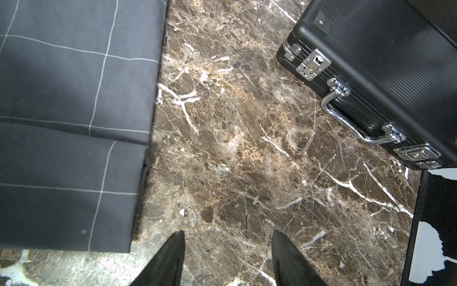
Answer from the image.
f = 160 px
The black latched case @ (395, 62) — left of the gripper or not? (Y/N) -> N
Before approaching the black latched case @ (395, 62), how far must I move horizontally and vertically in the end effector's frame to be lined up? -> right 9.4 inches, up 3.4 inches
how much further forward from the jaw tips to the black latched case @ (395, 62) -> ~7.6 inches
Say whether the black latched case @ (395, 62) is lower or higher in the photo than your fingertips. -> higher
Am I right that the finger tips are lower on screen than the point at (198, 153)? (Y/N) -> Y
